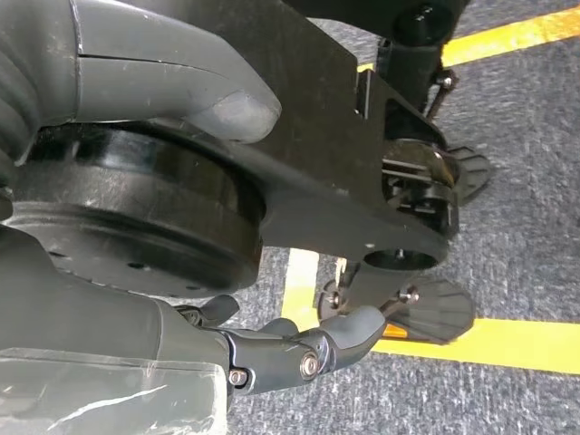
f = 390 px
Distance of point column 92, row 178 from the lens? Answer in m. Approx. 0.119 m
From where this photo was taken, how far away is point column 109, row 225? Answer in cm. Approx. 12.0 cm
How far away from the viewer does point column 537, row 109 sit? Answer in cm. Approx. 58.1 cm
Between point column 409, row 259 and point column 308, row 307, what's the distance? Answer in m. Approx. 0.412 m
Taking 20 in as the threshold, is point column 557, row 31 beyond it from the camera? Yes
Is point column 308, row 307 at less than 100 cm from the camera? Yes
